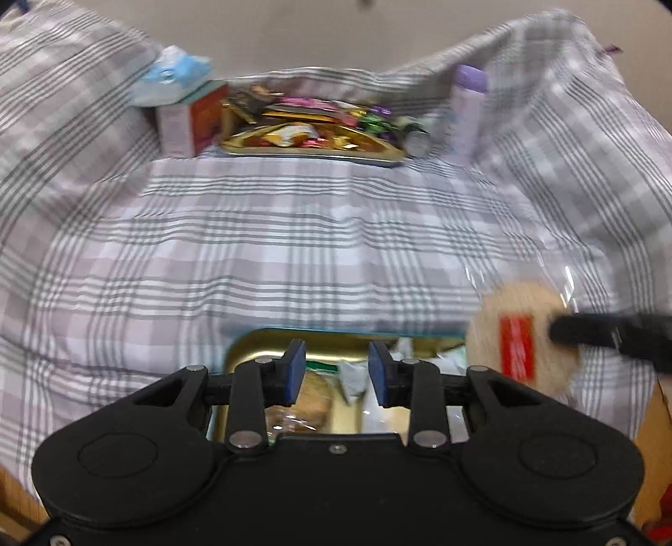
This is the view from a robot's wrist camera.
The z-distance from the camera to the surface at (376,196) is 41.0 cm.
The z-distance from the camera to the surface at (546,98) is 44.2 cm.
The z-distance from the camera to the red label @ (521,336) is 15.4 cm.
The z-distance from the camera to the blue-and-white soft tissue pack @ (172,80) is 33.7 cm.
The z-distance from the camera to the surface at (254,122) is 43.7 cm.
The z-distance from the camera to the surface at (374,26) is 45.9 cm.
